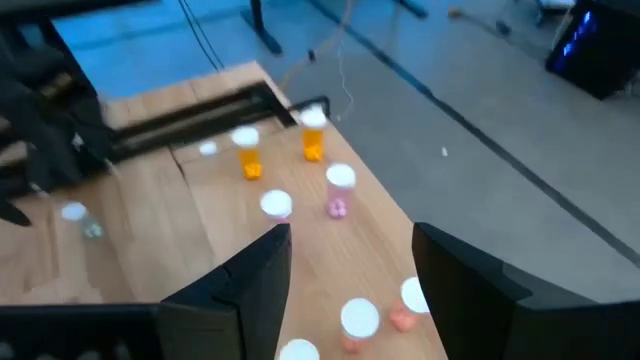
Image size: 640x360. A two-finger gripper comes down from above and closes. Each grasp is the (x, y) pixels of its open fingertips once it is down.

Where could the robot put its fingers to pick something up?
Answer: [[292, 136], [335, 136]]

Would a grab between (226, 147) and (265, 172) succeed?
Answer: Yes

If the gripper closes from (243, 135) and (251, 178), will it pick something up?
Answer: Yes

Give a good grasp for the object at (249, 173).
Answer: [[224, 156], [274, 157]]

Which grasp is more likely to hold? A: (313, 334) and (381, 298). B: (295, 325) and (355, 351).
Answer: A

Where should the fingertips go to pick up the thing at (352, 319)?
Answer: [[326, 314], [384, 344]]

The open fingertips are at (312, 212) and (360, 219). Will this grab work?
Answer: No

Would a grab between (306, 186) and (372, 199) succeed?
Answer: Yes

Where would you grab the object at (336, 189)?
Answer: [[315, 190], [362, 195]]

